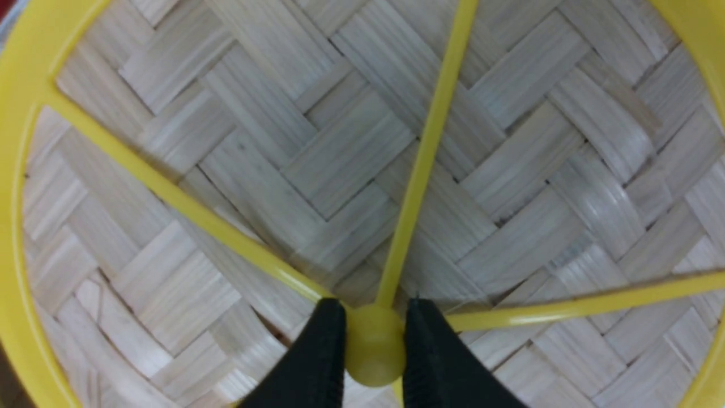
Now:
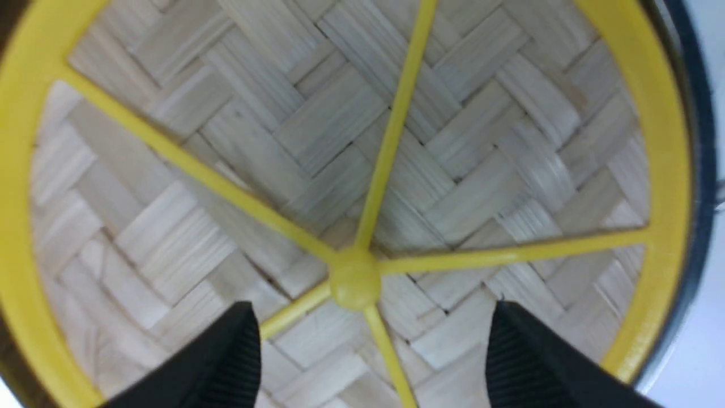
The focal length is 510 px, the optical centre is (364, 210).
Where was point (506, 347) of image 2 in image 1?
on the gripper
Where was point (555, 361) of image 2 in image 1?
on the gripper
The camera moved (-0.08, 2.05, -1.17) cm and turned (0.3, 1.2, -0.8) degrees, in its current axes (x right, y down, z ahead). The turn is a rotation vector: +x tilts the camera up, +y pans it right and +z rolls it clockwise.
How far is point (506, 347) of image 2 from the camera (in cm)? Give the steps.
Same point in image 1: it moves with the camera, so can't triangulate
Depth by eye ≈ 10.5 cm
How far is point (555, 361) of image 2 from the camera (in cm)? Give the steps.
Same point in image 1: it moves with the camera, so can't triangulate
Depth by eye ≈ 8.7 cm
